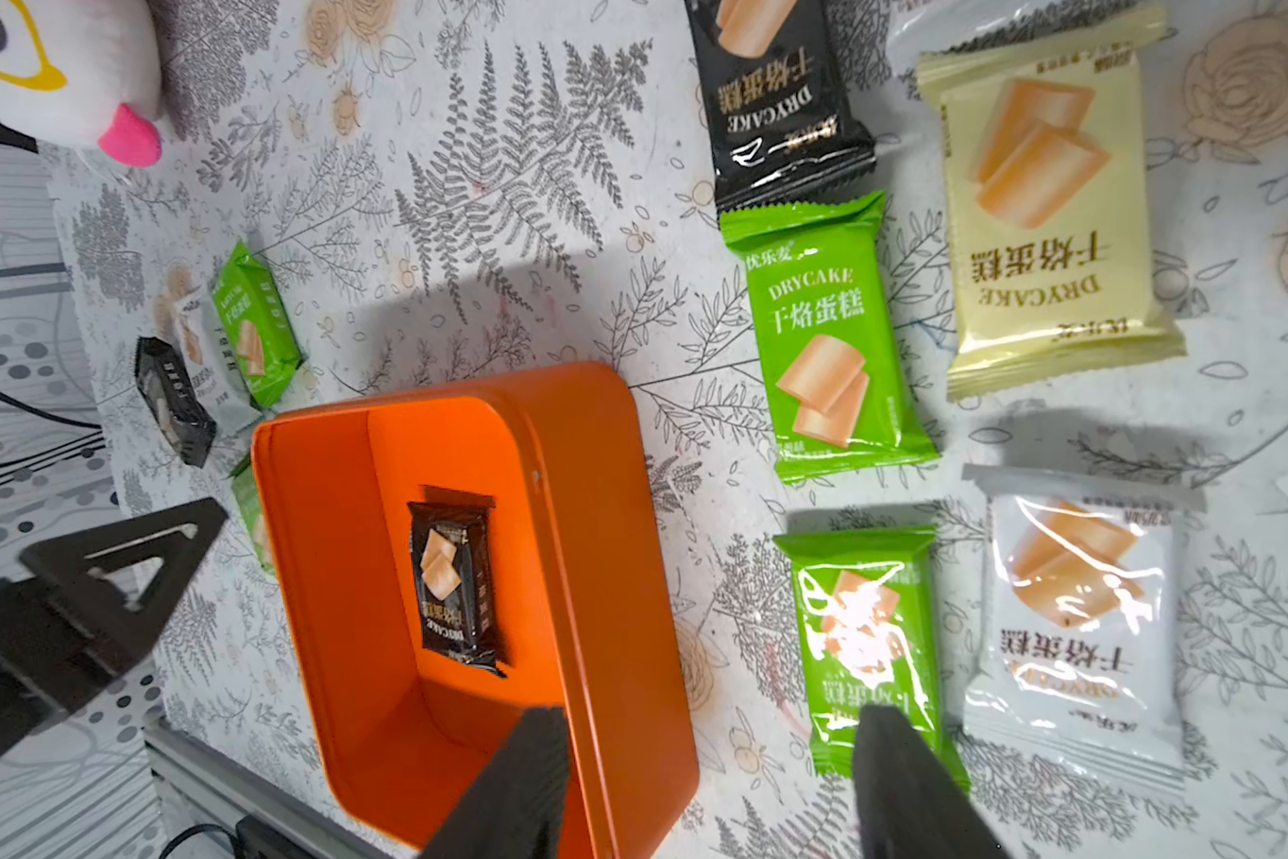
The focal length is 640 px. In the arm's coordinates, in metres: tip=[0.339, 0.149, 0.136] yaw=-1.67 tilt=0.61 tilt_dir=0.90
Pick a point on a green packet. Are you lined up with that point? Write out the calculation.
Green packet: at (835, 385)
Going straight down, the gripper lands at: (912, 503)
Offset right in the picture ≈ -0.021 m
Offset up in the picture ≈ 0.035 m
Picture right, in the arm's axes = (cos(yaw), sin(yaw)) = (cos(-1.67), sin(-1.67)) = (-0.099, -0.995)
Picture up, in the arm's axes = (-sin(yaw), cos(yaw)) = (0.995, -0.099)
Move = offset right × picture right + offset up × picture up = -0.021 × (-0.099, -0.995) + 0.035 × (0.995, -0.099) = (0.037, 0.017) m
New position = tip + move = (0.339, 0.149) + (0.037, 0.017) = (0.376, 0.166) m
Length of the move = √(0.037² + 0.017²) = 0.041 m
Lined up (within 0.02 m)? 0.041 ≥ 0.02, so no
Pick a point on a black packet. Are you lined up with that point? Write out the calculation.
Black packet: at (790, 145)
Going straight down, the gripper lands at: (912, 503)
Offset right in the picture ≈ -0.034 m
Offset up in the picture ≈ 0.100 m
Picture right, in the arm's axes = (cos(yaw), sin(yaw)) = (cos(-1.67), sin(-1.67)) = (-0.099, -0.995)
Picture up, in the arm's axes = (-sin(yaw), cos(yaw)) = (0.995, -0.099)
Move = offset right × picture right + offset up × picture up = -0.034 × (-0.099, -0.995) + 0.100 × (0.995, -0.099) = (0.103, 0.024) m
New position = tip + move = (0.339, 0.149) + (0.103, 0.024) = (0.442, 0.173) m
Length of the move = √(0.103² + 0.024²) = 0.106 m
Lined up (within 0.02 m)? 0.106 ≥ 0.02, so no
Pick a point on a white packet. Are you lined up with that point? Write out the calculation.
White packet: at (1074, 695)
Going straight down, the gripper lands at: (912, 503)
Offset right in the picture ≈ 0.048 m
Offset up in the picture ≈ -0.038 m
Picture right, in the arm's axes = (cos(yaw), sin(yaw)) = (cos(-1.67), sin(-1.67)) = (-0.099, -0.995)
Picture up, in the arm's axes = (-sin(yaw), cos(yaw)) = (0.995, -0.099)
Move = offset right × picture right + offset up × picture up = 0.048 × (-0.099, -0.995) + (-0.038) × (0.995, -0.099) = (-0.043, -0.044) m
New position = tip + move = (0.339, 0.149) + (-0.043, -0.044) = (0.296, 0.105) m
Length of the move = √((-0.043)² + (-0.044)²) = 0.062 m
Lined up (within 0.02 m)? 0.062 ≥ 0.02, so no
